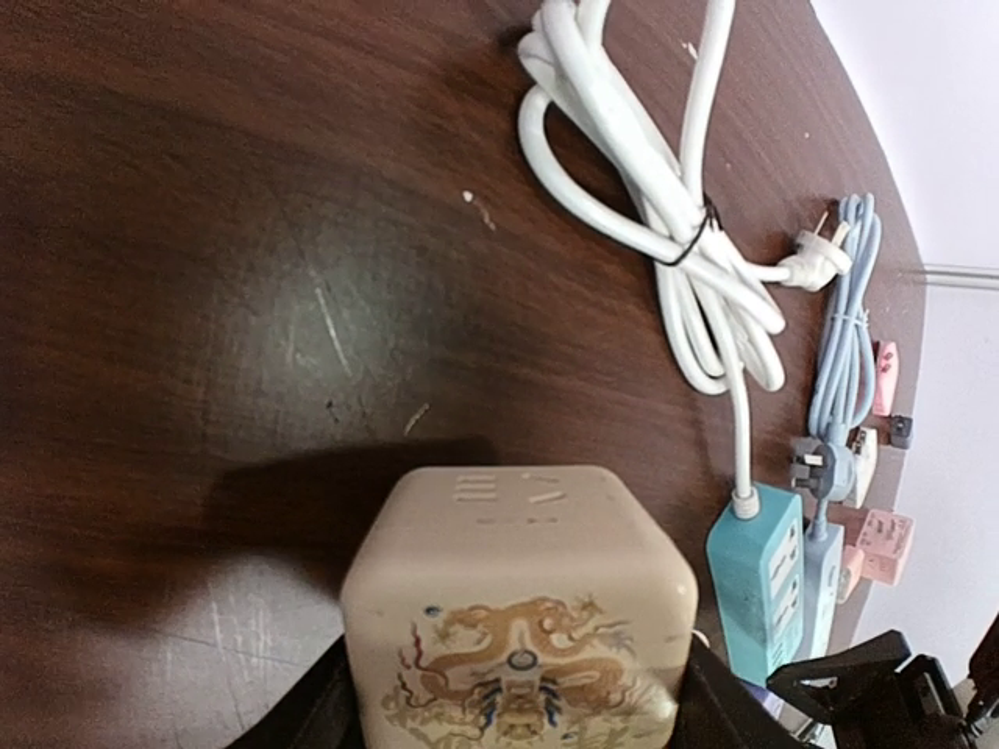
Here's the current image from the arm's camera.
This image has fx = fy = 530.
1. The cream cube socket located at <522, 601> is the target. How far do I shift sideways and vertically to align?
right: 0.0 cm, then up: 2.9 cm
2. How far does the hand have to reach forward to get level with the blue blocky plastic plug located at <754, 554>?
10.6 cm
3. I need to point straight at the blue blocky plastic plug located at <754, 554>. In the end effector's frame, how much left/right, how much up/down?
right: 11.0 cm, then down: 7.3 cm
